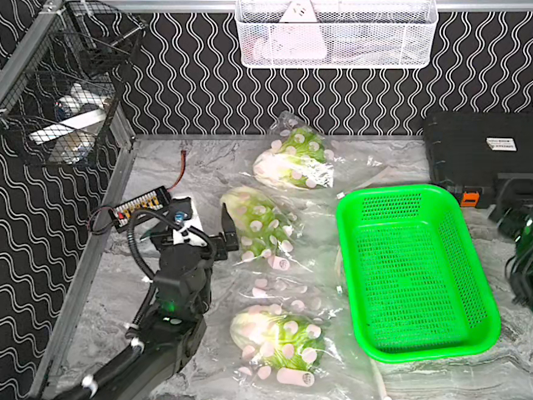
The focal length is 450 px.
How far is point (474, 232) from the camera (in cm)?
104.0
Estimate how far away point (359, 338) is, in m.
0.800
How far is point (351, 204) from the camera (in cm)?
100.7
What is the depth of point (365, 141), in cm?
123.0
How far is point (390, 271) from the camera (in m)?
0.975
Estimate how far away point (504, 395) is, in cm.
82.4
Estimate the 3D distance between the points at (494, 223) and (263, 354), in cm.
48.4
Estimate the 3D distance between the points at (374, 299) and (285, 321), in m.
0.219
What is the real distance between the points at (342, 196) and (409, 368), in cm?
36.2
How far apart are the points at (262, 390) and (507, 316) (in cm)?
50.6
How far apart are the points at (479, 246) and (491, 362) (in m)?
0.255
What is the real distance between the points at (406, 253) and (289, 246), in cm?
26.8
